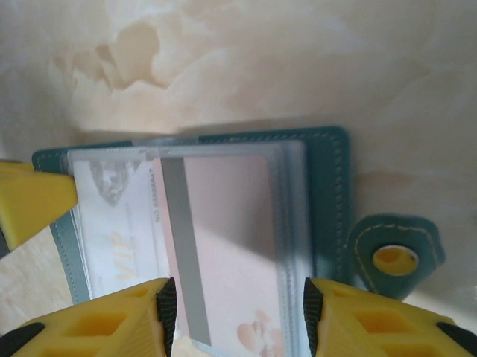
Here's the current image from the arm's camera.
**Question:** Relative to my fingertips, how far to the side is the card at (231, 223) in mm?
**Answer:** left 3 mm

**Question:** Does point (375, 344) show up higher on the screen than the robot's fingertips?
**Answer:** no

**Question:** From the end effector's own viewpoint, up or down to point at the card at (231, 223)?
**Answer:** up

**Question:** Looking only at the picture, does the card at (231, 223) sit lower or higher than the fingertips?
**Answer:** higher

